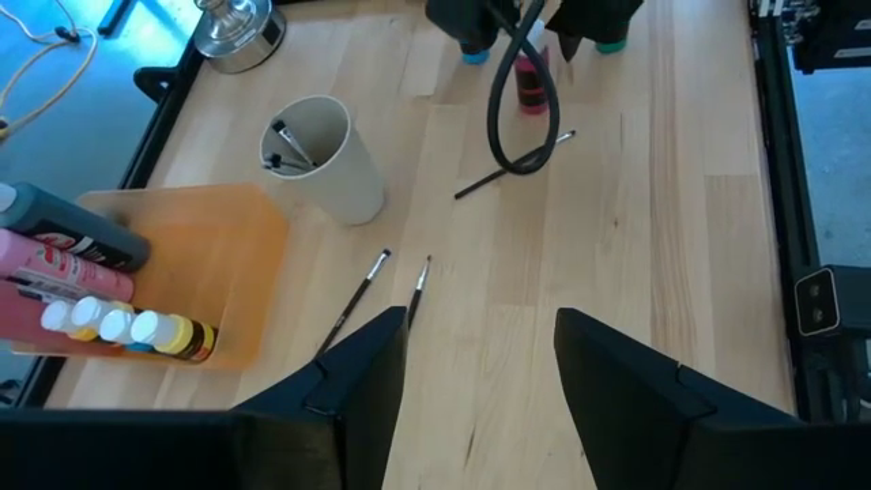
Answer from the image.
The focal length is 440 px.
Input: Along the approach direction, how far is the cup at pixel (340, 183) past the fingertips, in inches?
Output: 11.4
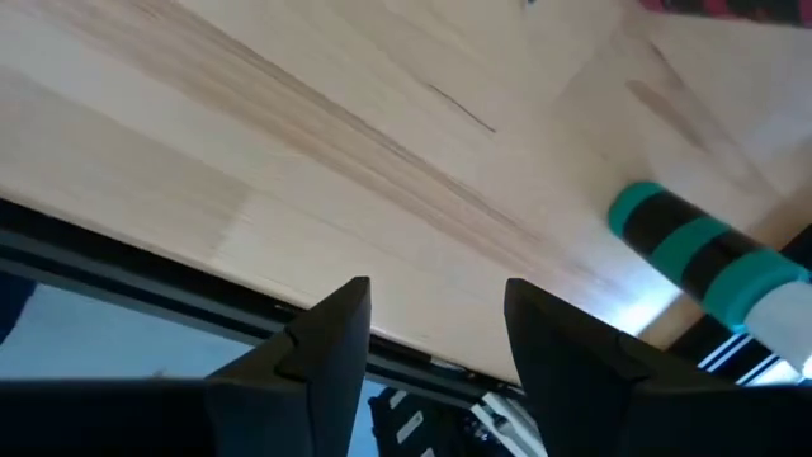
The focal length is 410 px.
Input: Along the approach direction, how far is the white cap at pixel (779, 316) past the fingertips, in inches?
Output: 1.0
